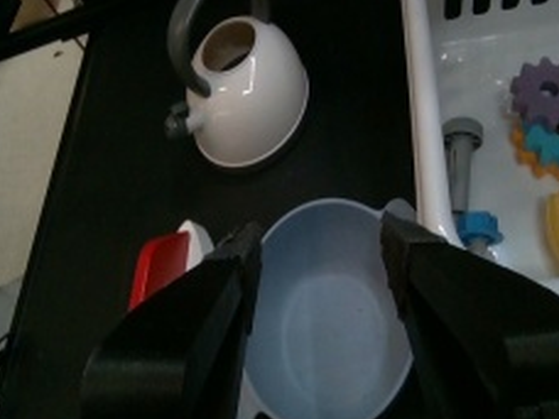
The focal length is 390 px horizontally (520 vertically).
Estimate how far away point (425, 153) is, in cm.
20.6
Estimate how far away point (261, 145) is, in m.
0.35
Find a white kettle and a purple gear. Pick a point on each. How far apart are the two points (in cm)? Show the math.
White kettle: pixel (246, 84), depth ≈ 33.3 cm
Purple gear: pixel (547, 94), depth ≈ 30.1 cm
Difference in the image plane ≈ 24.3 cm
Depth difference = 33.3 - 30.1 = 3.2 cm
Straight-line distance = sqrt(difference in the image plane^2 + depth difference^2) = sqrt(24.3^2 + 3.2^2) = 24.5 cm
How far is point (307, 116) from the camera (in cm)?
37.4
